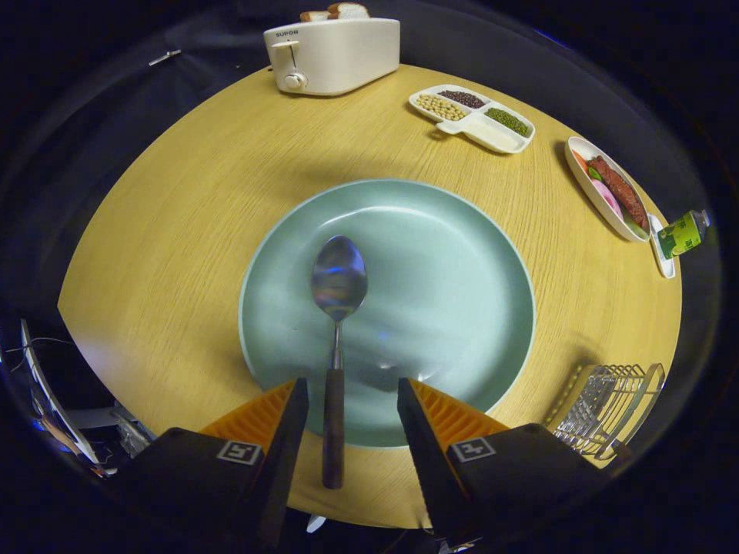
Give the depth of the pale green plate @ (456, 308) relative to the camera. I need it in centimeters.

about 17.2 cm

What is the distance between the camera and the divided dish @ (475, 117) in centimeters?

about 23.8 cm

Which has more distance from the camera: the point at (376, 121) or the point at (514, 315)?

the point at (376, 121)

How far is it from the pale green plate @ (456, 308) over to the divided dish @ (475, 117) in centimeters?

about 27.8 cm

Looking at this photo, what's the depth of the spoon @ (337, 308) in centimeters?

about 16.3 cm

which one closer to camera, the round wooden worktop @ (179, 253) or the point at (373, 434)?

the point at (373, 434)

How far do you reckon the round wooden worktop @ (179, 253) is from the point at (373, 434) in centimeters?

about 23.2 cm

If you measured straight from the spoon @ (337, 308) to the point at (364, 135) with a ruler, what would you get in centimeters?

about 21.0 cm

